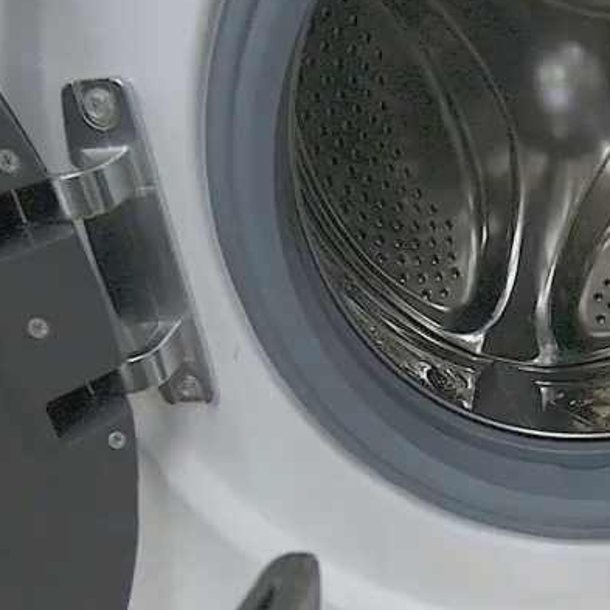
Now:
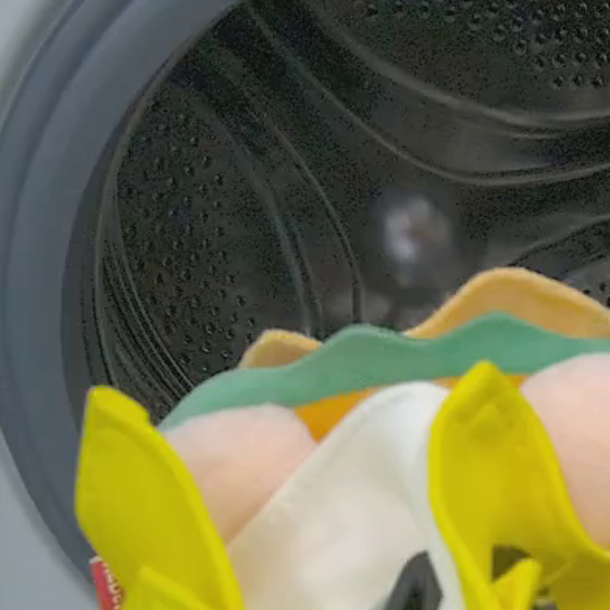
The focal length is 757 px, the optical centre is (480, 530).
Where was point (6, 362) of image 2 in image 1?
[236, 233]
